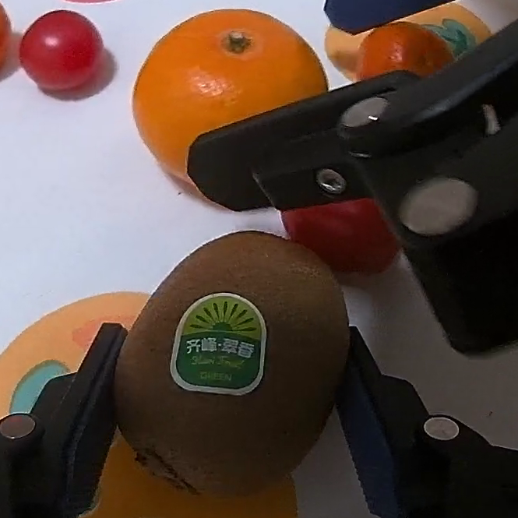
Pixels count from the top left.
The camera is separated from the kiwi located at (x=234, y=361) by 3 in.
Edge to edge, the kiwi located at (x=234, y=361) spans 2 in.
